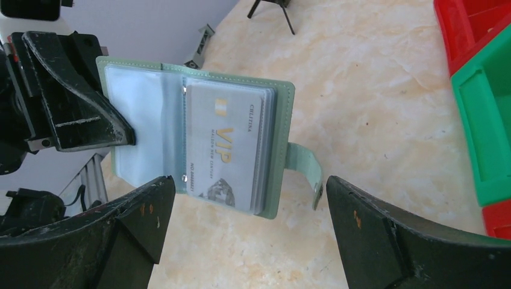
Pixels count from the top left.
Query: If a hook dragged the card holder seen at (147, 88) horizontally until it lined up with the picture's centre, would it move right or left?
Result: Right.
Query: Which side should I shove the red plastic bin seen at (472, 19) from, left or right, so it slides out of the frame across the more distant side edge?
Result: Right.
